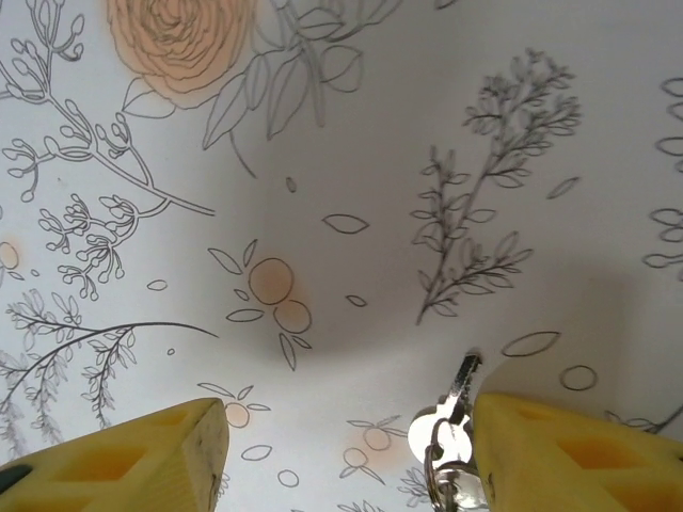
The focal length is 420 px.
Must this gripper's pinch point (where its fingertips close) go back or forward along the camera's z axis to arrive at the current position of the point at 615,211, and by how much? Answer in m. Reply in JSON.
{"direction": "back", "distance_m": 0.020}

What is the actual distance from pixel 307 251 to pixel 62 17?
0.084 metres

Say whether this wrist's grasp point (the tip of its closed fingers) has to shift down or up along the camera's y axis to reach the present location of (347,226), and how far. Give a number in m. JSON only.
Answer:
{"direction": "up", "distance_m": 0.042}

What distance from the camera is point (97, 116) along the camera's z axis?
0.346 ft

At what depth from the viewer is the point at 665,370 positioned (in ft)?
0.252

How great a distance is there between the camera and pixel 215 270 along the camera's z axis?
105mm

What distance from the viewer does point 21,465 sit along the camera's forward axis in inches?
2.57

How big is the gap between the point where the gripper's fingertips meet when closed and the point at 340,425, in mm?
13

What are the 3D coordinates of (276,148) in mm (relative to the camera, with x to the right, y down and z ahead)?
(-15, -23, 91)

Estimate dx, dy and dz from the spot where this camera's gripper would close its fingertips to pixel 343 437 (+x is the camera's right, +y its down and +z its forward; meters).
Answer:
(-0.002, 0.010, 0.012)

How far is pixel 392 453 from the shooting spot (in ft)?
0.332

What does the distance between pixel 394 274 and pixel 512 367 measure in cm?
3.1

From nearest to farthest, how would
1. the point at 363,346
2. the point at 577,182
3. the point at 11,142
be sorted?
the point at 577,182 < the point at 363,346 < the point at 11,142

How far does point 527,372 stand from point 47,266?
0.136m

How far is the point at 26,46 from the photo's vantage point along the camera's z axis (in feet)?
0.352

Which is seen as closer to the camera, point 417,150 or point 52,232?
point 417,150

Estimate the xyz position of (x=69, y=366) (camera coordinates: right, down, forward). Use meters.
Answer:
(-0.089, 0.036, 0.134)

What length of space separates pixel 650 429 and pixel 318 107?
92 millimetres

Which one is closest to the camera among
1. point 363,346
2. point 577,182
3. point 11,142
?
point 577,182

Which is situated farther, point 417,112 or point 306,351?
point 306,351

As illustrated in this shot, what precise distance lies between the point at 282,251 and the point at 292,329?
0.020 metres

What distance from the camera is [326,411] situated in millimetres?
105

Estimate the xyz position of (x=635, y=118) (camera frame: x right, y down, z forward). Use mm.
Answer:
(49, -23, 69)

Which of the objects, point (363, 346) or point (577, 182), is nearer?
point (577, 182)

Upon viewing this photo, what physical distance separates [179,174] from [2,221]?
0.233 feet

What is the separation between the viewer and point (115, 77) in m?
0.101

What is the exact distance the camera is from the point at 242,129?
0.305ft
